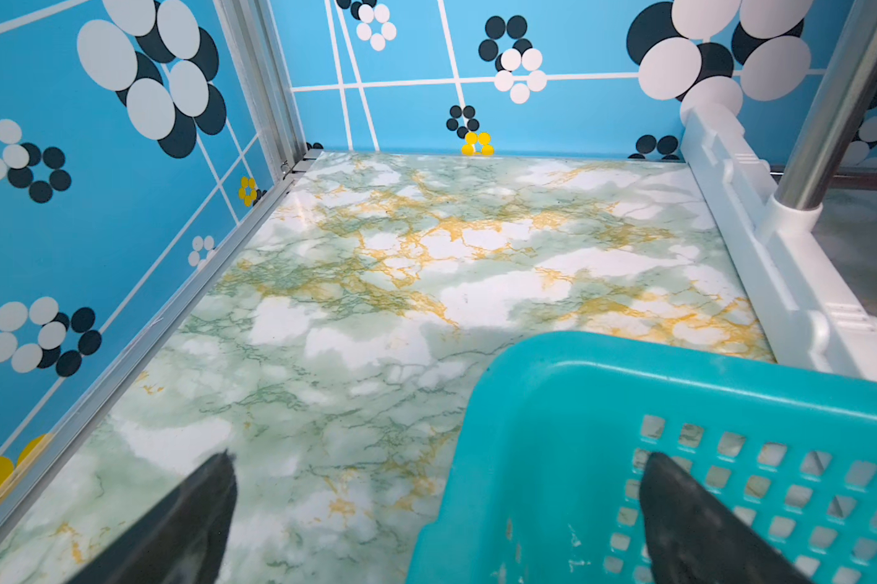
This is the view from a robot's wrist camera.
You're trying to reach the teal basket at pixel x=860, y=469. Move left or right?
To line up with the teal basket at pixel x=860, y=469, the gripper must shift right.
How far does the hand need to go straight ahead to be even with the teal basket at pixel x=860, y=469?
Looking down the gripper's axis, the fingertips are behind the teal basket at pixel x=860, y=469 by 1.6 centimeters.
